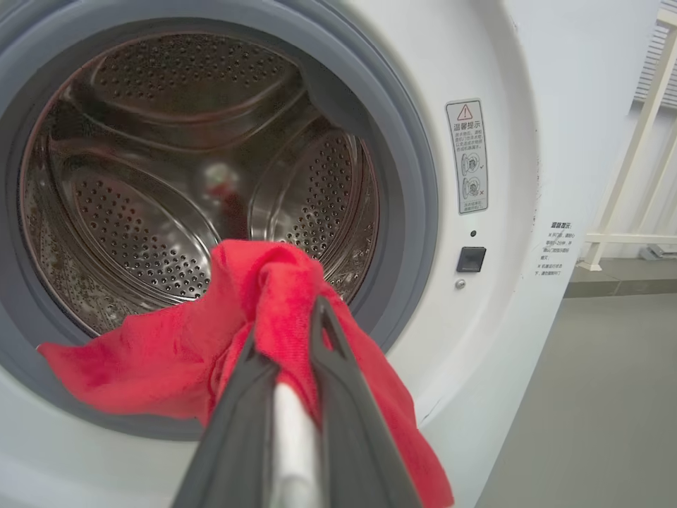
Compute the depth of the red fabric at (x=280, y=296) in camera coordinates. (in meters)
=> 0.087
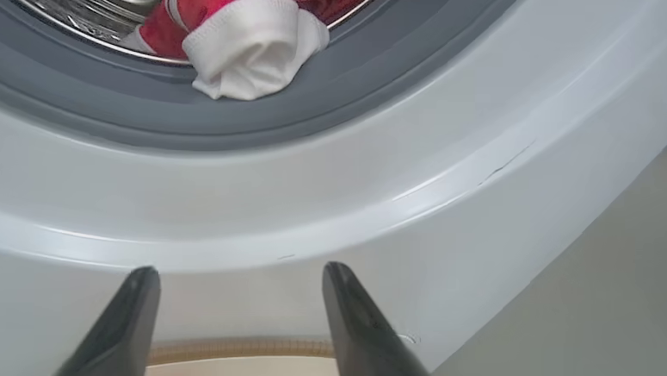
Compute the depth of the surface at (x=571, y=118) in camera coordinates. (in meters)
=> 0.265
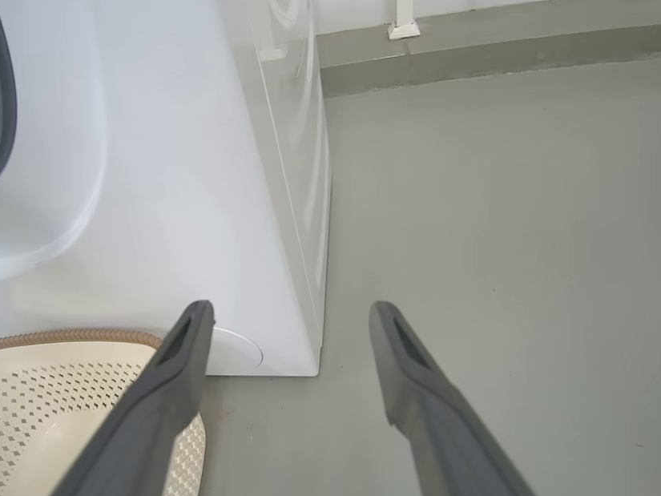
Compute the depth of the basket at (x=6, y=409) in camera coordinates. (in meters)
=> 0.414
